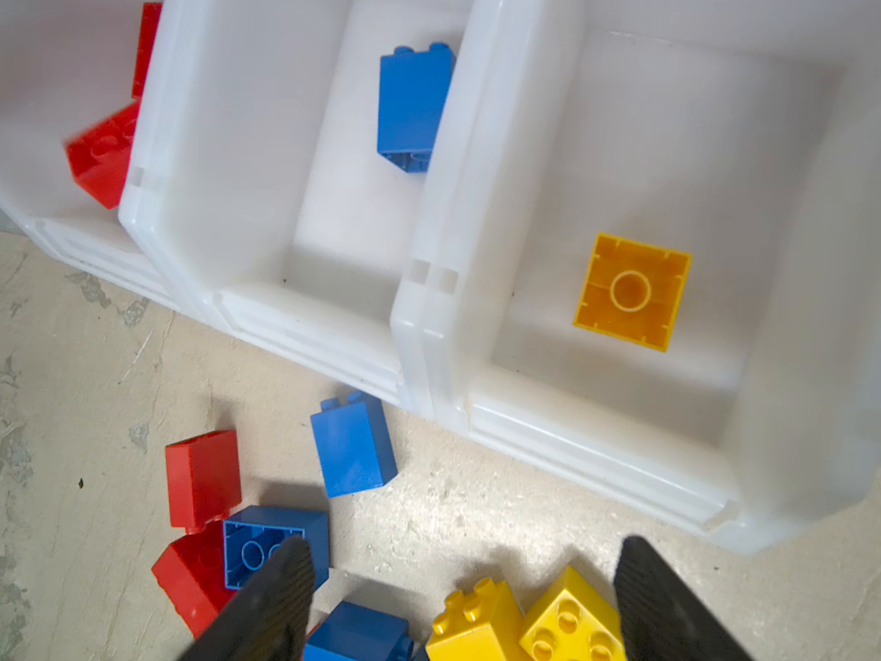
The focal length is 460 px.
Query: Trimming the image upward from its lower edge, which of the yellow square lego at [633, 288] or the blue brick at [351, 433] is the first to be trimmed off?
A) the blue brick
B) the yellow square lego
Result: A
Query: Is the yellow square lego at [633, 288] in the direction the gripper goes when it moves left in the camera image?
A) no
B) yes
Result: A
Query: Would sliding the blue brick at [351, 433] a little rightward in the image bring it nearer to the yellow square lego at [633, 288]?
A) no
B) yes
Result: B
